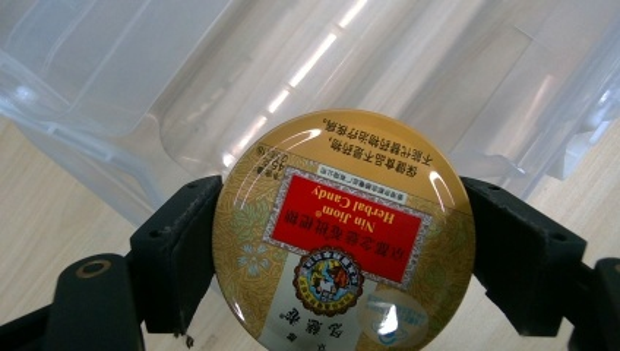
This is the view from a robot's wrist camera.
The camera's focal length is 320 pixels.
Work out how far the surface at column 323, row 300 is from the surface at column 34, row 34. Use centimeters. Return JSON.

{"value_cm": 28.4}

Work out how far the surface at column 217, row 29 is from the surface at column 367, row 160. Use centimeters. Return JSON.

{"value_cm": 19.0}

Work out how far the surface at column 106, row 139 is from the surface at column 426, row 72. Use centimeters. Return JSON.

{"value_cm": 22.7}

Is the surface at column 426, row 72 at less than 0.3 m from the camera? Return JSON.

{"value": true}

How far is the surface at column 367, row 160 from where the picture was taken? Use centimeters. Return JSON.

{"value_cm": 8.0}

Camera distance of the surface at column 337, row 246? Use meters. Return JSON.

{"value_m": 0.080}

